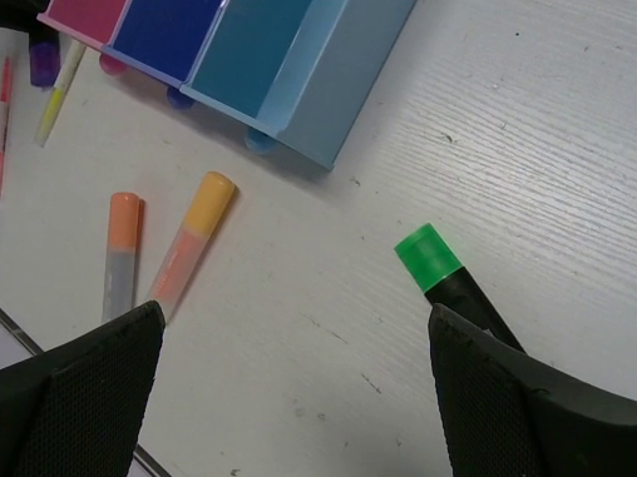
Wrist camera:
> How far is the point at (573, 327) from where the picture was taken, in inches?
approx. 10.0in
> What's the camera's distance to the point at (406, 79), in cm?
approx. 30.9cm
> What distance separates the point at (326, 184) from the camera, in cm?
approx. 32.3cm
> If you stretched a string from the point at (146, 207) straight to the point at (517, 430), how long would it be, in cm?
approx. 34.9cm
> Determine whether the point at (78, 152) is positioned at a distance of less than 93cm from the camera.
yes
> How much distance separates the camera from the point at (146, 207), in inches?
approx. 15.1in
